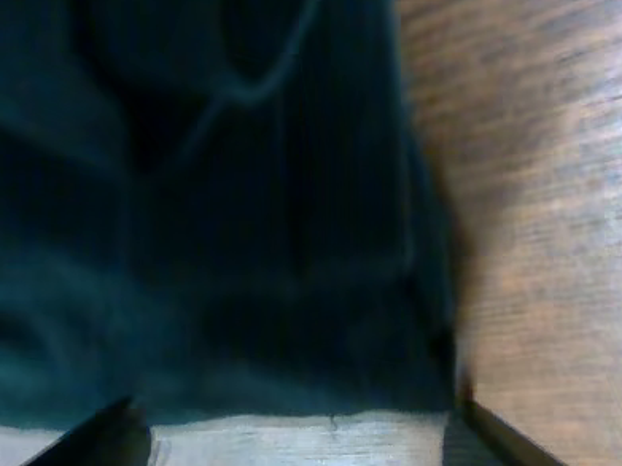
Any idea how far the point at (505,434) is from the point at (209,137)?
1) 30.3 centimeters
2) 6.2 centimeters
3) 10.5 centimeters
4) 17.8 centimeters
Answer:
2
In this photo, does the point at (3,431) lie less than 9 centimeters from the point the shot was taken from?
1) No
2) Yes
Answer:
1
The point at (586,438) or the point at (75,458): which one is farther away from the camera?
1) the point at (75,458)
2) the point at (586,438)
Answer:
2
What's nearer the camera in this picture, the point at (81,298) or the point at (151,53)?
1) the point at (151,53)
2) the point at (81,298)
Answer:
1
Estimate depth: the point at (505,434).
1) 7.7 centimeters
2) 16.6 centimeters
3) 11.3 centimeters
4) 5.2 centimeters
Answer:
1
Guess how far the point at (209,137) is from the lens.
1) 7.5 centimeters
2) 14.4 centimeters
Answer:
1
How far is the point at (81,298) located from the point at (3,431)?
1) 13.2 centimeters
2) 9.0 centimeters
Answer:
2
